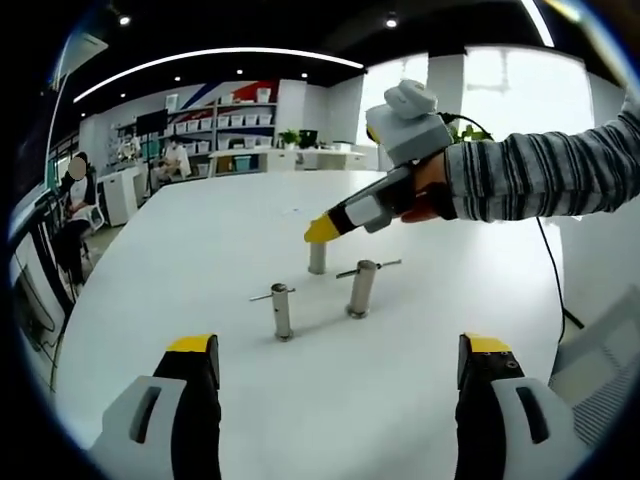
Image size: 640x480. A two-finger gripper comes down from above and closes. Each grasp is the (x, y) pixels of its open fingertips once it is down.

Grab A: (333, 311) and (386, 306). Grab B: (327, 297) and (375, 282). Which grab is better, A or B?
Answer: B

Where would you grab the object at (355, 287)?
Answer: [[328, 290], [377, 287]]

